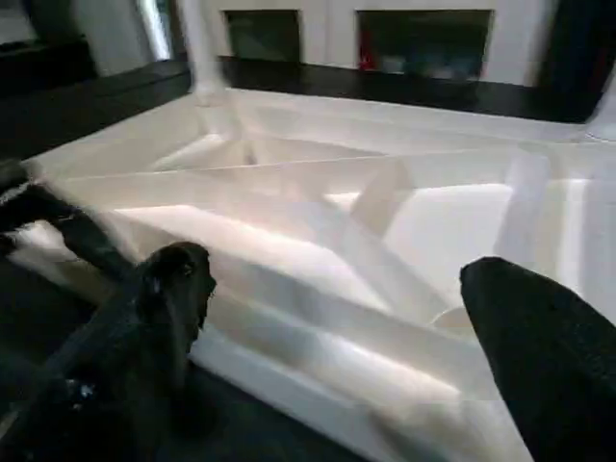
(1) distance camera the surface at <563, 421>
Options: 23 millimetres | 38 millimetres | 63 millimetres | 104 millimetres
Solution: 63 millimetres
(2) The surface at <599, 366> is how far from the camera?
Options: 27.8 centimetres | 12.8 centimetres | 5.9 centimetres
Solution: 5.9 centimetres
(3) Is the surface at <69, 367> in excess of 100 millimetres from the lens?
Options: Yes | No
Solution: No
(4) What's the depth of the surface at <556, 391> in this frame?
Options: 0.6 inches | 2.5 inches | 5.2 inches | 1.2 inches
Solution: 2.5 inches
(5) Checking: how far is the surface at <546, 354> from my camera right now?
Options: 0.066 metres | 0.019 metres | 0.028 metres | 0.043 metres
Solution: 0.066 metres
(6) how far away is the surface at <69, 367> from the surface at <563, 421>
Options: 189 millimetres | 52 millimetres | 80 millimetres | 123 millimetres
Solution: 80 millimetres
